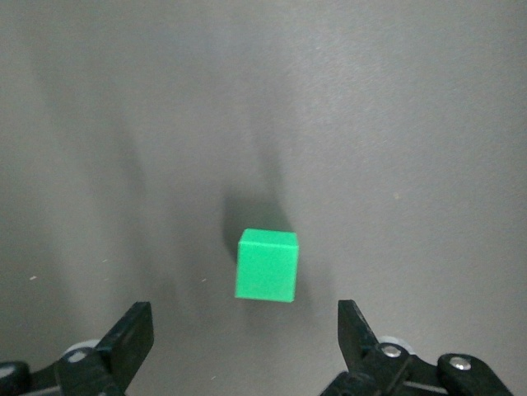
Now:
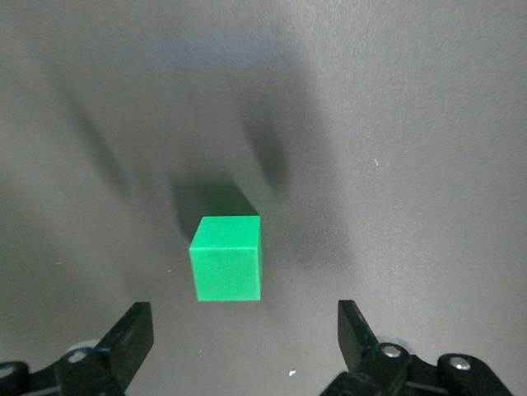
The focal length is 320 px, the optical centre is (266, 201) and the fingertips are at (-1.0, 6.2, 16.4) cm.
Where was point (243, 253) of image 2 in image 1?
[285, 252]
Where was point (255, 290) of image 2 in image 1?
[290, 290]
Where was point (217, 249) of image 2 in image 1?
[264, 245]
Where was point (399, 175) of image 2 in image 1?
[414, 207]
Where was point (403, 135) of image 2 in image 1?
[417, 176]
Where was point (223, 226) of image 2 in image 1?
[266, 233]
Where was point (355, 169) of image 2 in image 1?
[377, 200]
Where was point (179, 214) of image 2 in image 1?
[226, 225]
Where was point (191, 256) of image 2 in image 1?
[239, 250]
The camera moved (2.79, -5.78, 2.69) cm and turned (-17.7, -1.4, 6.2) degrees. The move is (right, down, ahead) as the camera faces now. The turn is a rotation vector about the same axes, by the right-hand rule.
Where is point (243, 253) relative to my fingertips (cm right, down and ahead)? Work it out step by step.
In image 1: (285, 252)
Lens distortion: small
Corrected for the turn = (285, 252) rotated by (17.7, 1.4, -6.2) degrees = (293, 150)
Disparity in y = 150 - 253 = -103 px
Pixels from centre = 150 - 201 = -51 px
Depth = (focal length * move down - pixels from centre * move ahead) / disparity = (320 * (-5.78) - (-51) * 2.69) / (-103) = (-1849.6 - (-137.19)) / (-103) = -1712.41 / (-103) = 16.6 cm
Right of the camera = (x - centre x) * depth / focal length = (243 - 266) * 16.6 / 320 = -1.2 cm
Down from the camera = (y - centre y) * depth / focal length = (253 - 201) * 16.6 / 320 = 2.7 cm
Offset = (right, down, depth) - fingertips = (-1.2, 2.7, 16.6) - (-1.0, 6.2, 16.4) = (-0.2, -3.5, 0.2) cm
Between the fingers? no
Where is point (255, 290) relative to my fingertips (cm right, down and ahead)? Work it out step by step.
In image 1: (290, 290)
Lens distortion: small
Corrected for the turn = (290, 290) rotated by (17.7, 1.4, -6.2) degrees = (301, 186)
Disparity in y = 186 - 290 = -104 px
Pixels from centre = 186 - 201 = -15 px
Depth = (focal length * move down - pixels from centre * move ahead) / disparity = (320 * (-5.78) - (-15) * 2.69) / (-104) = (-1849.6 - (-40.35)) / (-104) = -1809.25 / (-104) = 17.4 cm
Right of the camera = (x - centre x) * depth / focal length = (255 - 266) * 17.4 / 320 = -0.6 cm
Down from the camera = (y - centre y) * depth / focal length = (290 - 201) * 17.4 / 320 = 4.8 cm
Offset = (right, down, depth) - fingertips = (-0.6, 4.8, 17.4) - (-1.0, 6.2, 16.4) = (0.4, -1.4, 1.0) cm
Between the fingers? maybe
